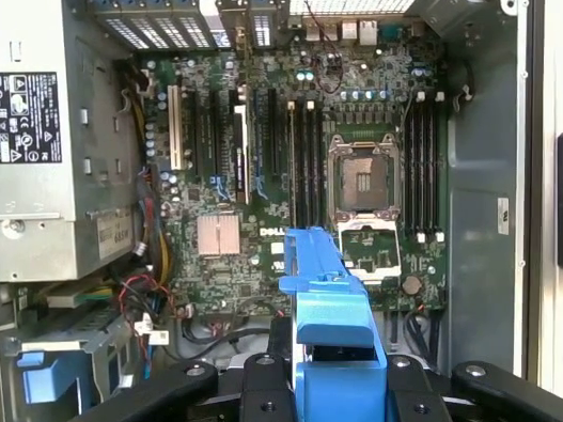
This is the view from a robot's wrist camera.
Please report the distance between the lens and the disk located at (334, 362).
About 10.7cm
Need depth of the spot at pixel (129, 68) from the camera.
About 38.6cm
Quick one: depth of the motherboard located at (296, 158)?
About 45.4cm
Which has more distance from the camera: the spot at pixel (375, 43) or the spot at pixel (48, 190)?
The spot at pixel (375, 43)
Guess how far the spot at pixel (243, 137) is from the lens.
About 38.2cm
Depth of the spot at pixel (281, 72) from the viewer?
About 44.8cm
how far apart the disk located at (334, 362) and the spot at pixel (129, 68)
About 36.0cm
Camera distance of the spot at pixel (278, 227)?
About 46.4cm
